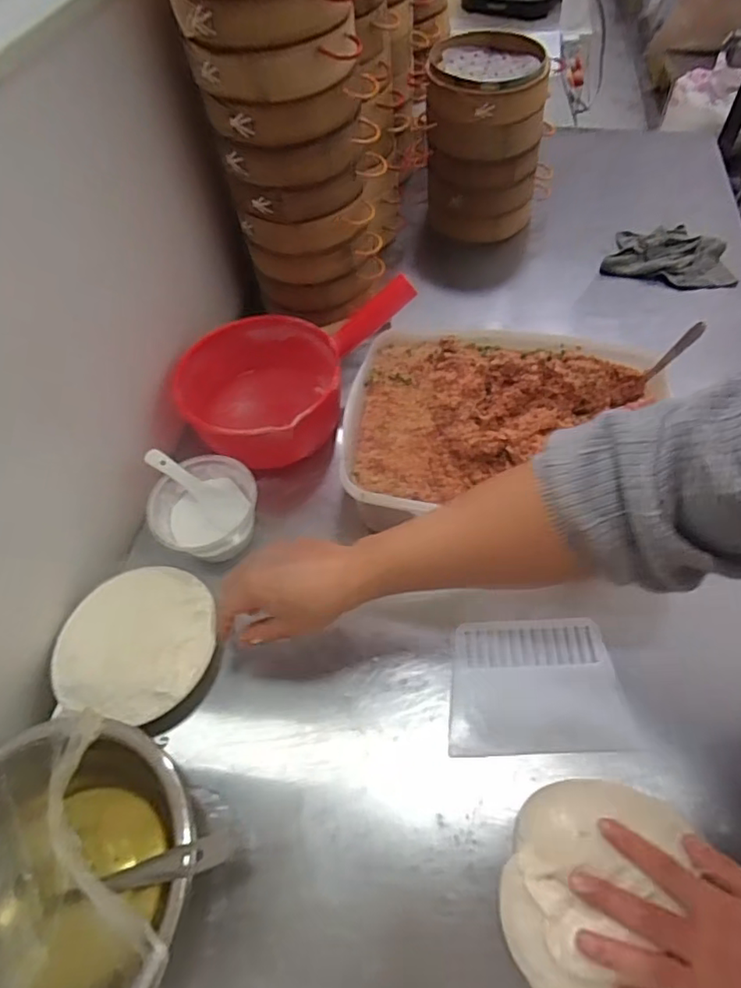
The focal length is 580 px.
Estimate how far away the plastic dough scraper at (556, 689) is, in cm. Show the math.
Edges: (448, 724), (636, 724)
True size ≈ 19.1 cm
Size in the image = 636 - 448 = 188 px
Depth = focal length * true size / size in the image = 580 * 19.1 / 188 = 58.9 cm
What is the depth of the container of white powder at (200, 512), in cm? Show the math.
Edges: (146, 505), (256, 505)
True size ≈ 12.5 cm
Size in the image = 256 - 146 = 110 px
Depth = focal length * true size / size in the image = 580 * 12.5 / 110 = 65.9 cm
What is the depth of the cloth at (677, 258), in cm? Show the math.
Edges: (604, 257), (737, 283)
True size ≈ 22.1 cm
Size in the image = sqrt((737 - 604)^2 + (283 - 257)^2) = 136 px
Depth = focal length * true size / size in the image = 580 * 22.1 / 136 = 94.2 cm
